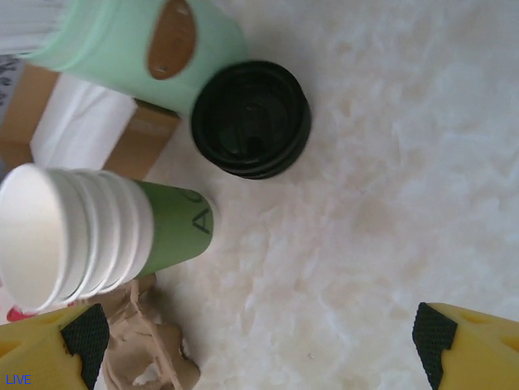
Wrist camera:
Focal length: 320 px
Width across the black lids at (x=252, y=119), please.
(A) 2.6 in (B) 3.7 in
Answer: B
